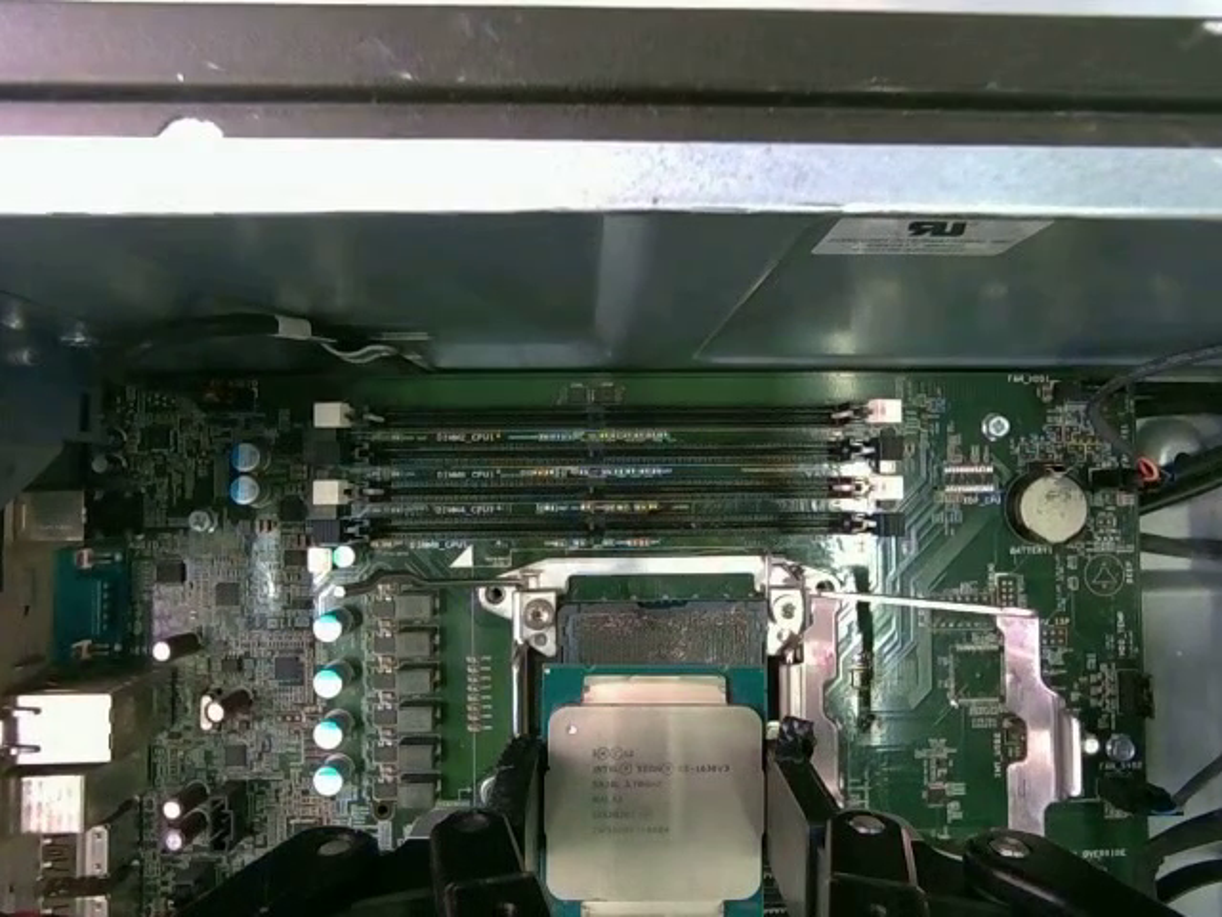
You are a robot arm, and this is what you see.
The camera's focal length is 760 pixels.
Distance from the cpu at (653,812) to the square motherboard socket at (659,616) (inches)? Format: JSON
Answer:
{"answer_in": 2.8}
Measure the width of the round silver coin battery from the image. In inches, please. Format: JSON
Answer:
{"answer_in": 0.9}
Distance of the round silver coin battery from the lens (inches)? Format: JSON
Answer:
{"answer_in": 8.5}
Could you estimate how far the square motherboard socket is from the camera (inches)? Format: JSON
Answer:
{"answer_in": 8.4}
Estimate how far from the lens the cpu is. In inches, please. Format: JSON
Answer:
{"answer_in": 5.8}
